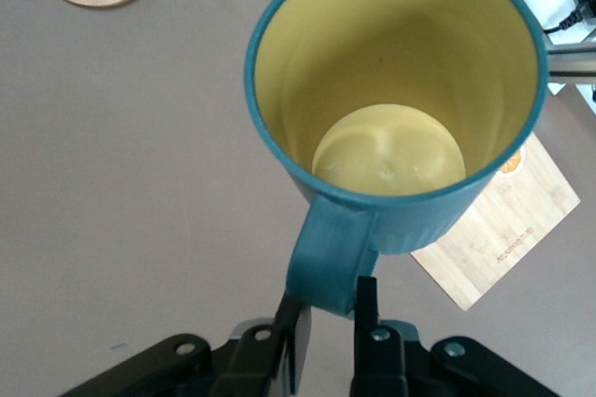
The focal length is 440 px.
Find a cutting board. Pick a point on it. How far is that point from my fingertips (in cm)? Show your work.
Where the fingertips would meet: at (332, 318), depth ≈ 16.4 cm
Cutting board: at (527, 199), depth ≈ 62.5 cm
Forward = object depth - fingertip depth = 62.5 - 16.4 = 46.1 cm
Right of the fingertips ≈ 25.2 cm
Down from the fingertips ≈ 0.3 cm
Distance = sqrt(forward^2 + right^2 + down^2) = sqrt(46.1^2 + 25.2^2 + 0.3^2) = 52.5 cm
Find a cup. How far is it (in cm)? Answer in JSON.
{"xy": [397, 72], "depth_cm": 18.9}
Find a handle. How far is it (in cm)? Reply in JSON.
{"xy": [335, 253], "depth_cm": 12.6}
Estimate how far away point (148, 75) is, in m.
0.499
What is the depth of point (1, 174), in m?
0.482
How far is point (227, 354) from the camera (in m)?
0.116
